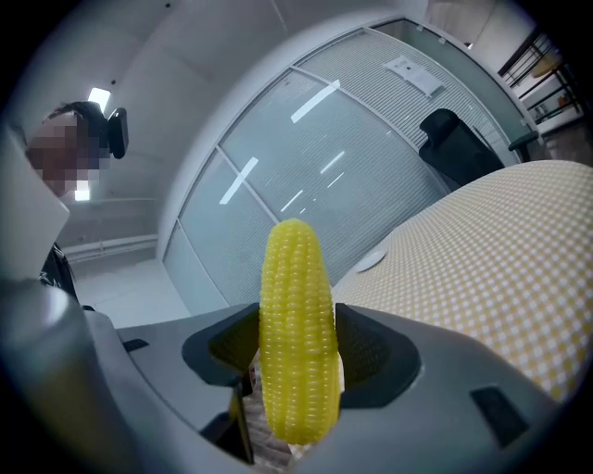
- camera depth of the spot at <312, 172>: 93 cm
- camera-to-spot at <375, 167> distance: 79 cm
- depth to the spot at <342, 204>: 90 cm
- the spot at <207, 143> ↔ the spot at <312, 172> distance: 127 cm
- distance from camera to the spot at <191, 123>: 127 cm
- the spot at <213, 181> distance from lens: 123 cm
